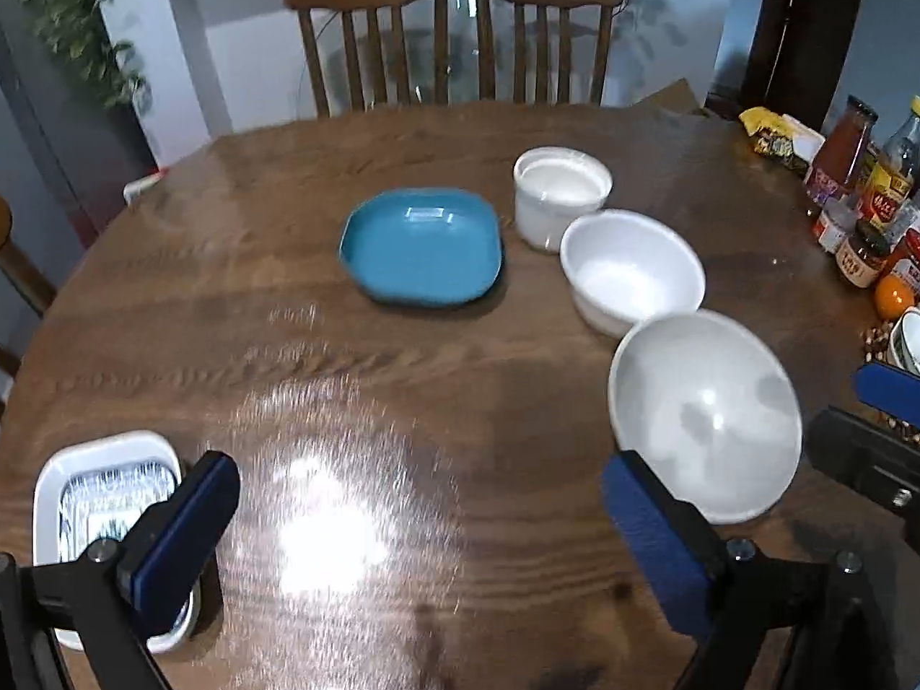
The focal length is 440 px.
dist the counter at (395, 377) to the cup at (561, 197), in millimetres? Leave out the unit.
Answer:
225
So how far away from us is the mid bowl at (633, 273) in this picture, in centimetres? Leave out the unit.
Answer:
37.7
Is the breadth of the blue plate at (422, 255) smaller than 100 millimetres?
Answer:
No.
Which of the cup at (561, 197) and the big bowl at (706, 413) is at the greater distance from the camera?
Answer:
cup
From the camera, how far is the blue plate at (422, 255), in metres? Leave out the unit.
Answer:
0.410
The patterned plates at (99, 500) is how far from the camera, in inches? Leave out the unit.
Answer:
10.3
